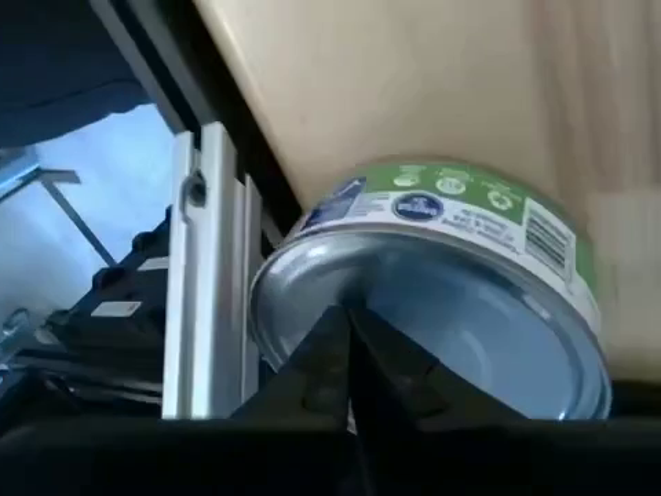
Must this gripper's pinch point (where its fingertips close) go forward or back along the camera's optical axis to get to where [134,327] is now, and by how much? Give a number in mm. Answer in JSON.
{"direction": "forward", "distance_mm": 126}

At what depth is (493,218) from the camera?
88mm

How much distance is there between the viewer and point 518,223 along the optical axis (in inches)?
3.50

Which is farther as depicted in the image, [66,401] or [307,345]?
[66,401]

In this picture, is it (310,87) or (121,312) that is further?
(121,312)

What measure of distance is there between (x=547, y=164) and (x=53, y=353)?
0.887 feet

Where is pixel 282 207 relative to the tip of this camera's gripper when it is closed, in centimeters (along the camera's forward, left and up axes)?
(1.4, 1.9, 3.0)

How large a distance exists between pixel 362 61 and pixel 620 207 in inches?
2.47

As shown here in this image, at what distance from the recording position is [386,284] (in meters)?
0.096

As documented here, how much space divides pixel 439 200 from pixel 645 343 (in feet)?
0.240

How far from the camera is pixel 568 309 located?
85mm

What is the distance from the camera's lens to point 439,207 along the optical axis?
0.289ft

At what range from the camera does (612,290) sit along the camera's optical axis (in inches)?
4.34

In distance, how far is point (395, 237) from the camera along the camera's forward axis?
86 millimetres

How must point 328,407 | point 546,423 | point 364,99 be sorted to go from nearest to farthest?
1. point 546,423
2. point 328,407
3. point 364,99

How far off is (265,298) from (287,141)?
0.041m

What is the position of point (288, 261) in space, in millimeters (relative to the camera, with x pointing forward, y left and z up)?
(98, 9, -3)

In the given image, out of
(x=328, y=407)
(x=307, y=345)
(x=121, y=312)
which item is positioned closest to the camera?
(x=328, y=407)

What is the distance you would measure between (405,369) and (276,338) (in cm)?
4.9

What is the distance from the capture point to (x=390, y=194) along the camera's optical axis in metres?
0.092

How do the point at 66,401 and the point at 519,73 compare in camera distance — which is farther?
the point at 66,401

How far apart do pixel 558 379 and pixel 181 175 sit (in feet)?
0.310

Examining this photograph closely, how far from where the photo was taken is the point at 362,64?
0.317ft

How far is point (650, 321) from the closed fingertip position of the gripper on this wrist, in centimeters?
7.3

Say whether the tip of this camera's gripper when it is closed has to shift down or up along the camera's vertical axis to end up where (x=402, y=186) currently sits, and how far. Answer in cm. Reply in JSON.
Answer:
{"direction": "up", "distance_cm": 3.1}

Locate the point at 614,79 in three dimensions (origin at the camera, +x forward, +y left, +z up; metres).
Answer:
(0.082, -0.051, 0.030)

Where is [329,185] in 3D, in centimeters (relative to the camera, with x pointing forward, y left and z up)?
(12.1, 0.0, 1.7)
